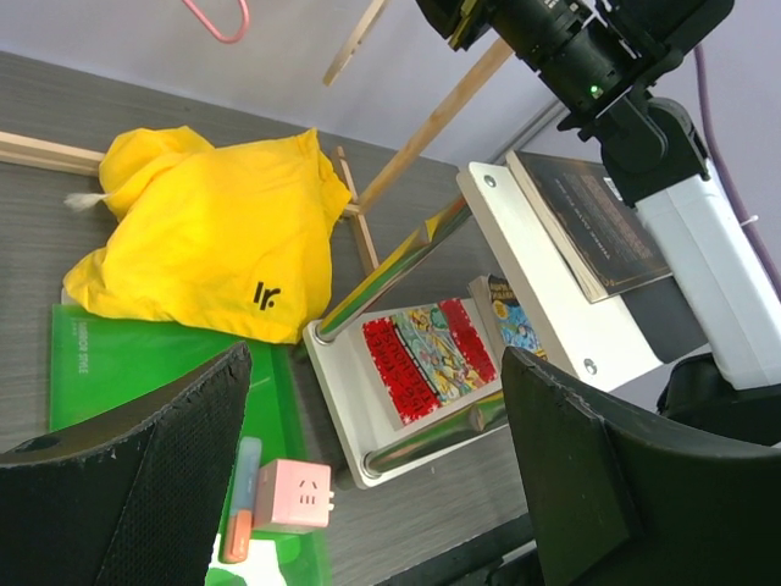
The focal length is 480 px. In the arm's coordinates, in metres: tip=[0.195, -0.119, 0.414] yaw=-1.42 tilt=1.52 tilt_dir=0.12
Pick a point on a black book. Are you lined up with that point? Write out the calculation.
Black book: pixel (614, 256)
Spot straight below the gripper: (135, 542)
Gap right in the picture: about 0.265 m
Gap up in the picture: about 0.196 m
Picture right, in the arm's axes = (cos(yaw), sin(yaw)) = (cos(-1.42), sin(-1.42)) = (0.150, -0.989)
Picture up, in the arm's axes = (-sin(yaw), cos(yaw)) = (0.989, 0.150)
Move = gap right * picture right + gap up * picture up = 0.265 * (0.150, -0.989) + 0.196 * (0.989, 0.150) = (0.234, -0.233) m
Goal = tip + move = (0.195, -0.119) + (0.234, -0.233) = (0.429, -0.352) m
Distance to move = sqrt(0.234^2 + (-0.233)^2) = 0.330 m
Lined up (within 0.02 m)? 0.330 >= 0.02, so no
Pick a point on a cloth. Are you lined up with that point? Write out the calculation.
Cloth: pixel (217, 244)
Spot straight below the gripper: (135, 542)
Gap right in the picture: about -0.012 m (as if seen from straight overhead; perspective puts the point's pixel right of the landing spot)
Gap up in the picture: about 0.278 m
Picture right, in the arm's axes = (cos(yaw), sin(yaw)) = (cos(-1.42), sin(-1.42)) = (0.150, -0.989)
Picture up, in the arm's axes = (-sin(yaw), cos(yaw)) = (0.989, 0.150)
Move = gap right * picture right + gap up * picture up = -0.012 * (0.150, -0.989) + 0.278 * (0.989, 0.150) = (0.273, 0.054) m
Goal = tip + move = (0.195, -0.119) + (0.273, 0.054) = (0.468, -0.065) m
Distance to move = sqrt(0.273^2 + 0.054^2) = 0.278 m
Lined up (within 0.02 m)? 0.278 >= 0.02, so no
